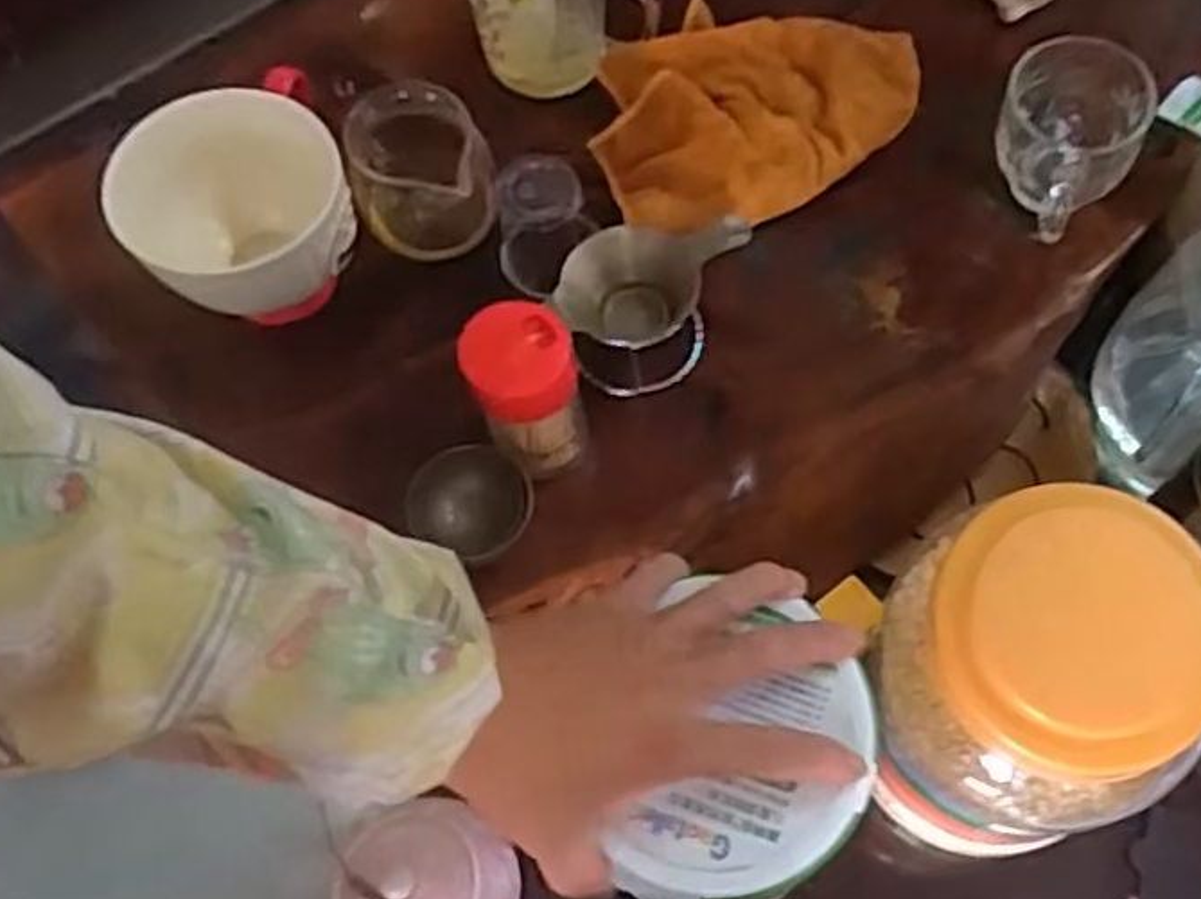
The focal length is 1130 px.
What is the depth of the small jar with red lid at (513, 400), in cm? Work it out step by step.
Opposite edges: (489, 305), (570, 467)
Real size ≈ 8.9 cm
Size in pixels = √((570 - 489)² + (467 - 305)²) = 181 px
Depth = focal length · real size / size in pixels = 1130 · 8.9 / 181 = 55.6 cm
